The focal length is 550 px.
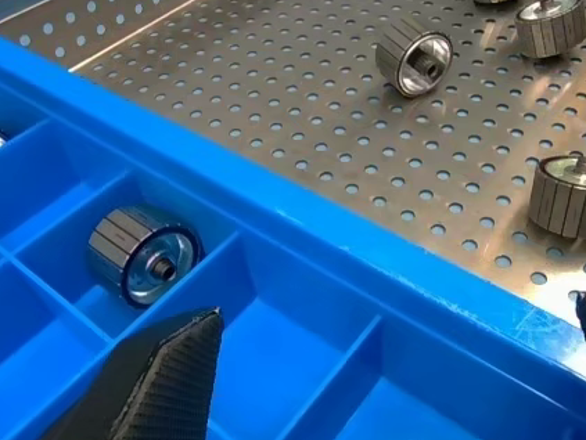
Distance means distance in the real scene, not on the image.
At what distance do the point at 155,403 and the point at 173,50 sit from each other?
1.122 feet

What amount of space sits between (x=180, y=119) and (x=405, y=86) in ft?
0.423

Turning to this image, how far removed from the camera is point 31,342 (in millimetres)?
215

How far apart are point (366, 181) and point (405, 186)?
0.019 metres

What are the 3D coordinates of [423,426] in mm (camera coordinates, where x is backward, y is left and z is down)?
(-176, -43, 69)

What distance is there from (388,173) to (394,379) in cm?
11.6

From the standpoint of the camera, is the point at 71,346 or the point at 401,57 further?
the point at 401,57

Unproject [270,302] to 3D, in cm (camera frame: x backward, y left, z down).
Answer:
(-21.3, 0.8, 3.2)

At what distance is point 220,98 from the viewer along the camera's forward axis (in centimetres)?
33.0

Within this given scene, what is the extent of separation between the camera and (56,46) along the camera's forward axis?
14.90 inches

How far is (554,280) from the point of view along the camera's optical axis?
21.4 cm

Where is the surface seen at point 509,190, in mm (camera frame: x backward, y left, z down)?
(-252, -103, -14)

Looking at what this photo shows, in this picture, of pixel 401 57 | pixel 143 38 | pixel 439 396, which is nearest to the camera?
pixel 439 396

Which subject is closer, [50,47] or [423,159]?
[423,159]

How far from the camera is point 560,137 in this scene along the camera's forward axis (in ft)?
0.890

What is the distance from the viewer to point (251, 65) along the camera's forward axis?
0.351m

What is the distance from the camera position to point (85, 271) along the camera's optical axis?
21.9 centimetres

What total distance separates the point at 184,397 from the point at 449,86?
10.79 inches

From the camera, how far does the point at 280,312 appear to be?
21.3 cm

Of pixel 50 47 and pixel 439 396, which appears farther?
pixel 50 47

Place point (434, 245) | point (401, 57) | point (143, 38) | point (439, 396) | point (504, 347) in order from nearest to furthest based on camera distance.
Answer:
point (504, 347), point (439, 396), point (434, 245), point (401, 57), point (143, 38)

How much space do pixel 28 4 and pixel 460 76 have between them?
10.74 inches

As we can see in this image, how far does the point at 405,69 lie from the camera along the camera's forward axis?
0.310 m
